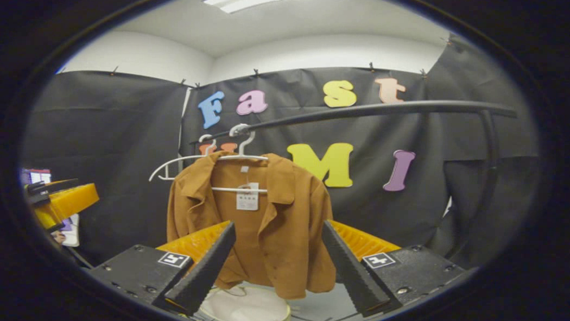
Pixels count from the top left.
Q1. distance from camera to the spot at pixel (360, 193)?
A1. 80.2 cm

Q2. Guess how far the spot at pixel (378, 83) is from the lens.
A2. 76.2 cm

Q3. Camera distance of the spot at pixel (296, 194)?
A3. 36.8 cm

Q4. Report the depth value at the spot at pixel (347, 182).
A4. 81.9 cm

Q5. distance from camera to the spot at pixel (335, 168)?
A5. 83.6 cm

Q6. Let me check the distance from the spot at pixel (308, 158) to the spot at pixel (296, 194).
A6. 52.9 cm

